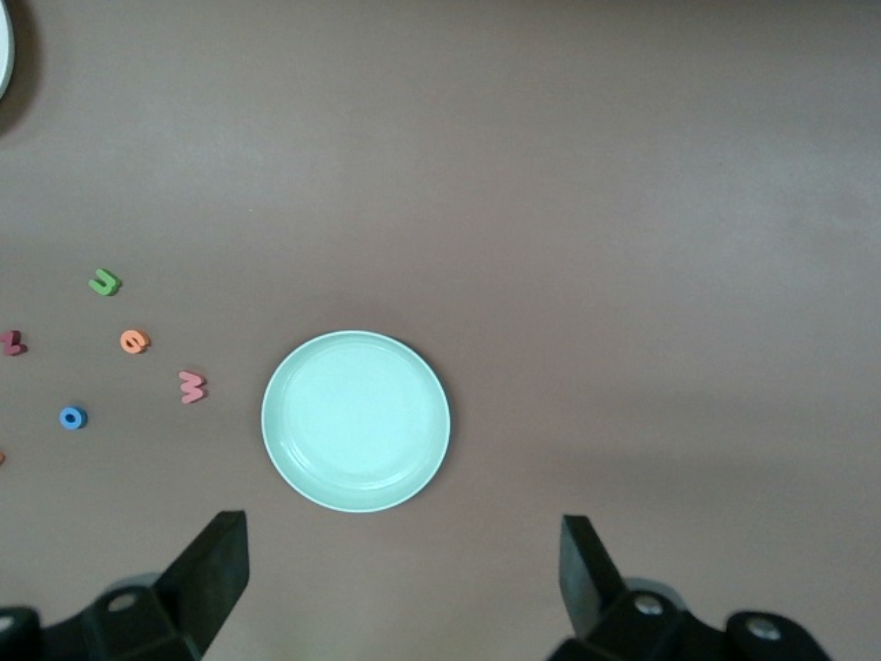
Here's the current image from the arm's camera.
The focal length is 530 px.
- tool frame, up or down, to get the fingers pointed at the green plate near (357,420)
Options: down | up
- down
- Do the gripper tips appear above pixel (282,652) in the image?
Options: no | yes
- yes
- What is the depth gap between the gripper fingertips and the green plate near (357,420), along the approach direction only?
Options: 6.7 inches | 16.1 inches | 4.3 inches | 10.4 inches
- 16.1 inches
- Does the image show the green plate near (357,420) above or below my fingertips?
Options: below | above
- above
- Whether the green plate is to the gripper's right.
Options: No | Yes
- No
